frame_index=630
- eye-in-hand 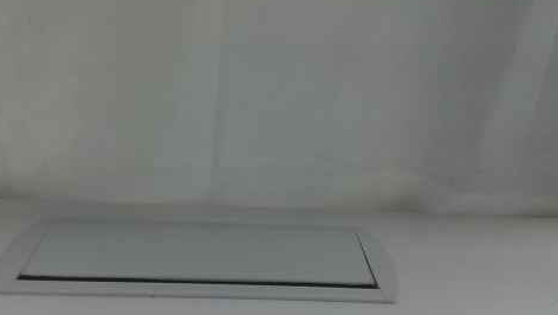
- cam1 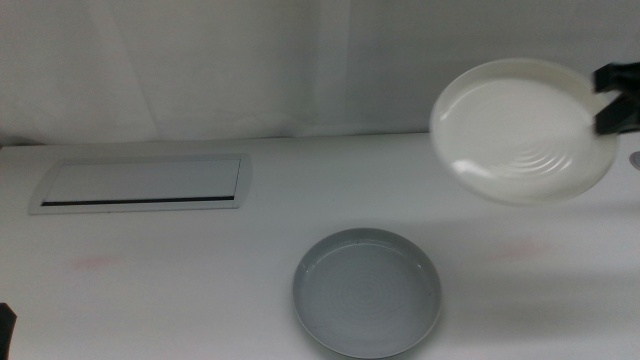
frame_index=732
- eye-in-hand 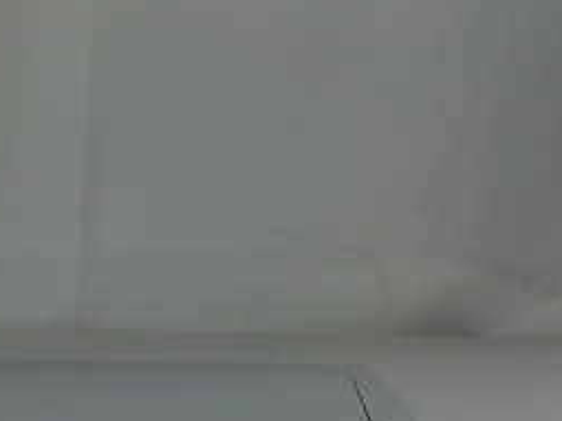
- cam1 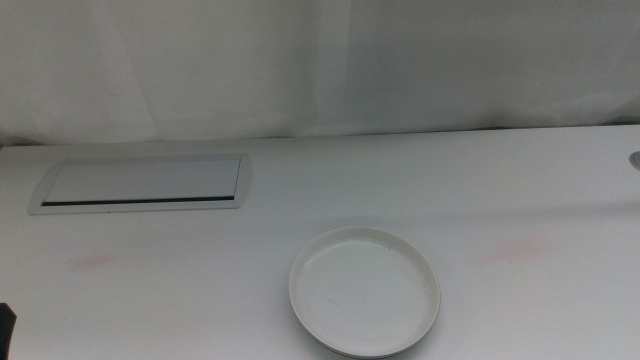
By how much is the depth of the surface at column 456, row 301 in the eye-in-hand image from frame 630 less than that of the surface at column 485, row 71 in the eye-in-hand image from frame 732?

3.3 inches

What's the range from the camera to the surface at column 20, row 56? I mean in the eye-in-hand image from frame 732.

~19.7 inches

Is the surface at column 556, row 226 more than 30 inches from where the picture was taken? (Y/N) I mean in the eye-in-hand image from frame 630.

N

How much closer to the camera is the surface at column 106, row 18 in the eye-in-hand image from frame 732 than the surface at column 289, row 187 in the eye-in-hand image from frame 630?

3.0 inches

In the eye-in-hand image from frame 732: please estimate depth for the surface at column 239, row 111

~20.7 inches

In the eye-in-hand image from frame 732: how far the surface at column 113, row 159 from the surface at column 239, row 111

~2.8 inches

